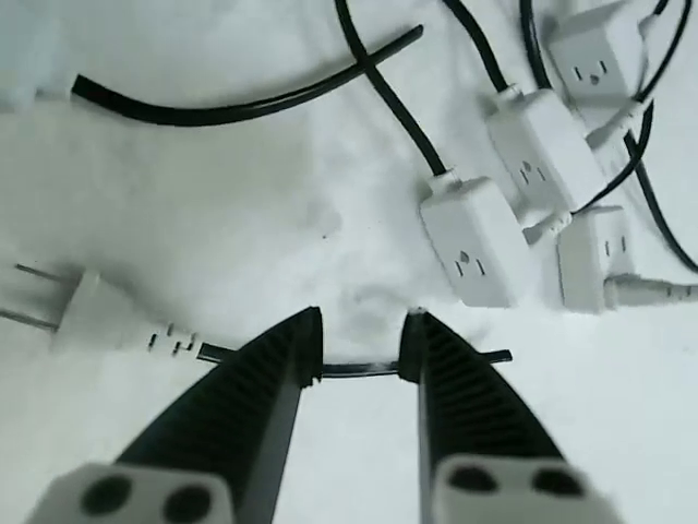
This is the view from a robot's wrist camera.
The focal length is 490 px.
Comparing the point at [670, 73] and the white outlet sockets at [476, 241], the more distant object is the point at [670, 73].
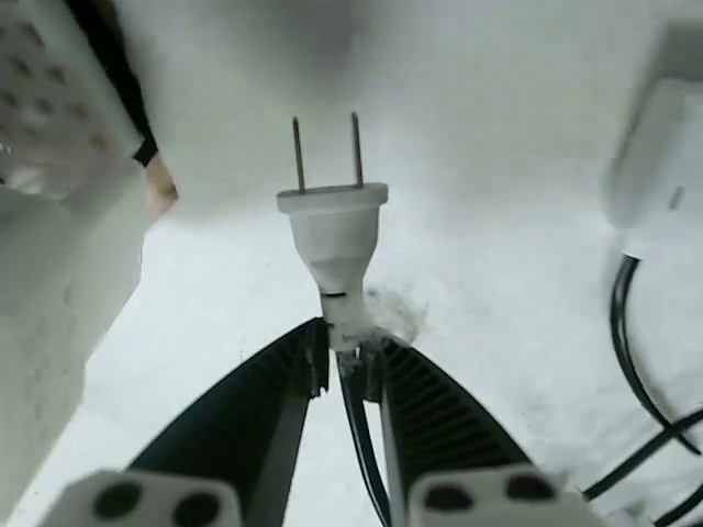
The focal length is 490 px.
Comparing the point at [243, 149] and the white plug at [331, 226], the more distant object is the point at [243, 149].
